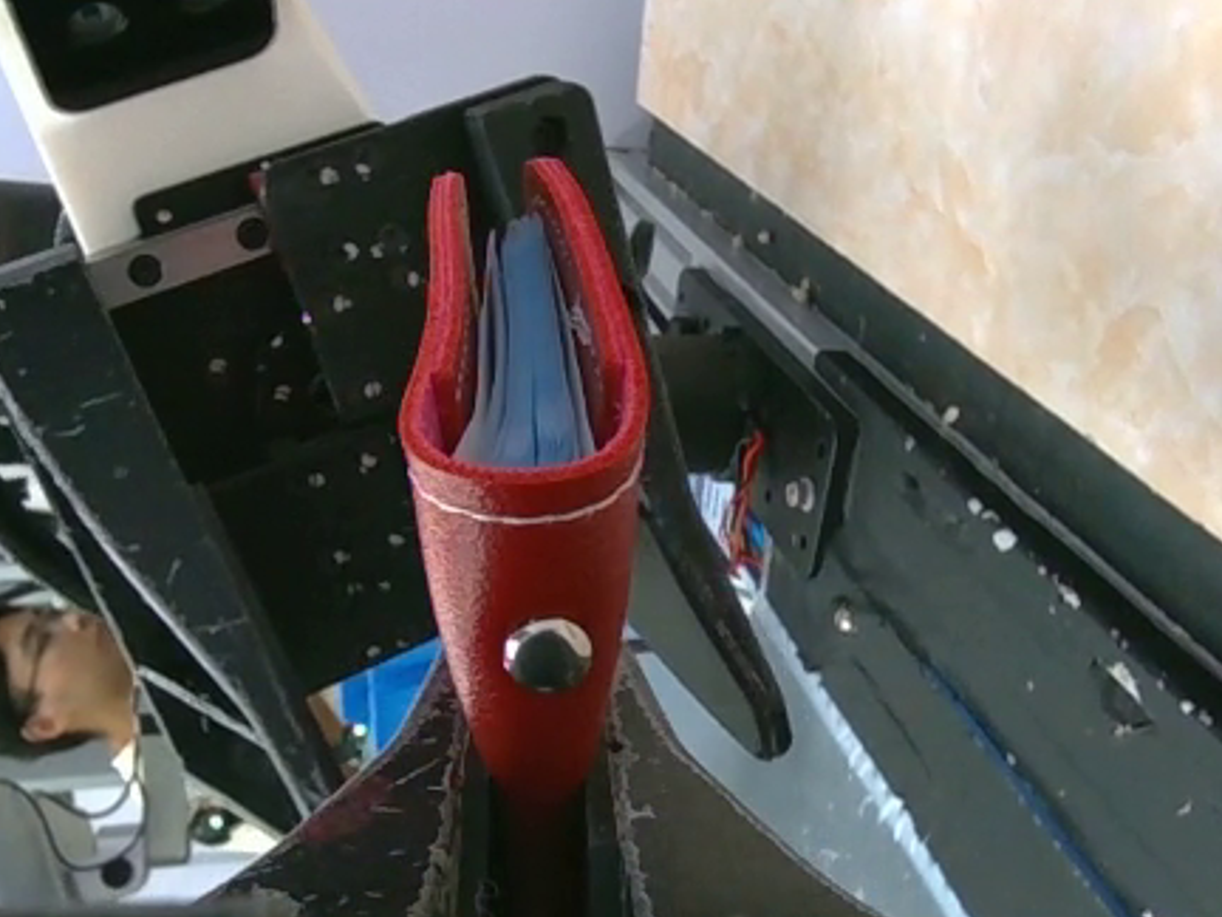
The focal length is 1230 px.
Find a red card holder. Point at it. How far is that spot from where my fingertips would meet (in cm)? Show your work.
Where the fingertips would meet: pixel (550, 656), depth ≈ 14.9 cm
Red card holder: pixel (527, 533), depth ≈ 8.9 cm
Forward = object depth − fingertip depth = 8.9 − 14.9 = -6.0 cm
Right of the fingertips ≈ 0.0 cm
Down from the fingertips ≈ -1.7 cm
Total distance = √(forward² + right² + down²) = √((-6.0)² + 0.0² + (-1.7)²) = 6.2 cm
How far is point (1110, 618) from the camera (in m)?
0.320
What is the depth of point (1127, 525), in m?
0.321
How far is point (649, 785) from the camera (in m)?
0.095
